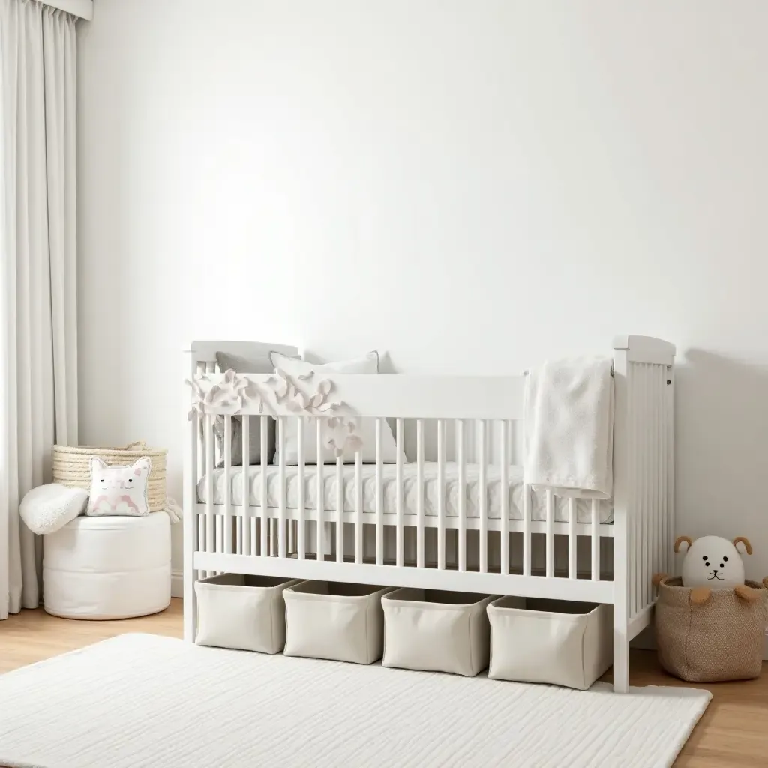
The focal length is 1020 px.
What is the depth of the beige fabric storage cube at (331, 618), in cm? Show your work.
Edges: (285, 623), (383, 622)
Physical span ≈ 26.7 cm
Span in pixels = √((383 − 285)² + (623 − 622)²) = 98 px
Distance = focal length × physical span ÷ span in pixels = 1020 × 26.7 ÷ 98 = 277.9 cm
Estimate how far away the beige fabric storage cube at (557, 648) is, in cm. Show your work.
Edges: (490, 643), (612, 643)
Physical span ≈ 30.3 cm
Span in pixels = 612 − 490 = 122 px
Distance = focal length × physical span ÷ span in pixels = 1020 × 30.3 ÷ 122 = 253.3 cm
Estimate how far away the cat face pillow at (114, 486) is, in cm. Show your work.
Edges: (90, 487), (147, 487)
Physical span ≈ 19.5 cm
Span in pixels = 147 − 90 = 57 px
Distance = focal length × physical span ÷ span in pixels = 1020 × 19.5 ÷ 57 = 348.9 cm
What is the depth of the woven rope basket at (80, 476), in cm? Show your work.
Edges: (52, 477), (166, 477)
Physical span ≈ 39.5 cm
Span in pixels = 166 − 52 = 114 px
Distance = focal length × physical span ÷ span in pixels = 1020 × 39.5 ÷ 114 = 353.4 cm
